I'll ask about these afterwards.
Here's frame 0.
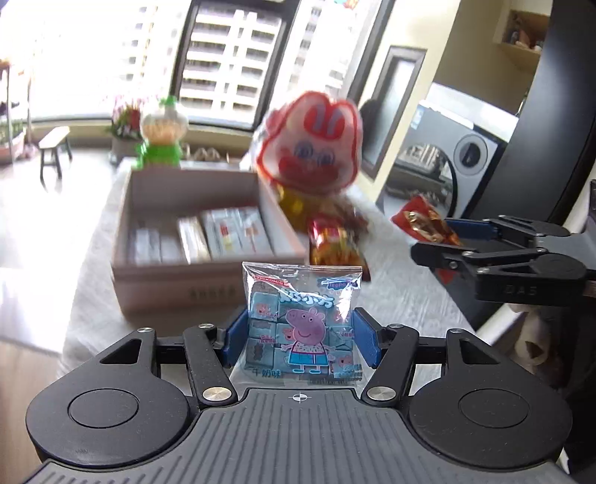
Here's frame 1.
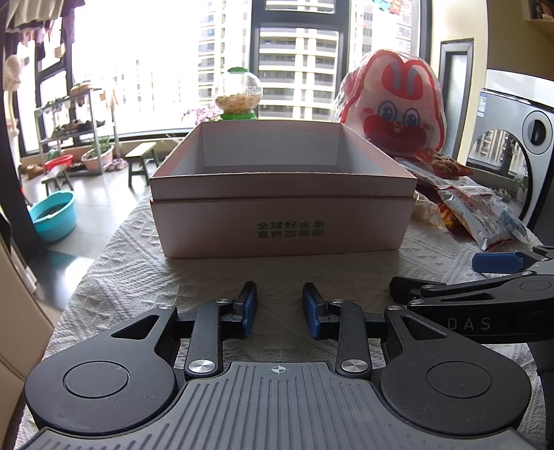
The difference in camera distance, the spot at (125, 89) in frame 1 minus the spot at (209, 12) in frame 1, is thirty-five centimetres.
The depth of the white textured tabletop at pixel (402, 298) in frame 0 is thirty-nine centimetres.
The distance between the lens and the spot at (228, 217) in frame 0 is thirty-seven centimetres.
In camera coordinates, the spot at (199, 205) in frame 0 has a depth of forty-one centimetres.
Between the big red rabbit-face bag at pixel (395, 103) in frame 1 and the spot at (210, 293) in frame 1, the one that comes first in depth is the spot at (210, 293) in frame 1.
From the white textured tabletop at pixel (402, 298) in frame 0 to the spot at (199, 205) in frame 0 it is thirty-four centimetres.
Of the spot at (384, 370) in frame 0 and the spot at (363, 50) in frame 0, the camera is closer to the spot at (384, 370) in frame 0.
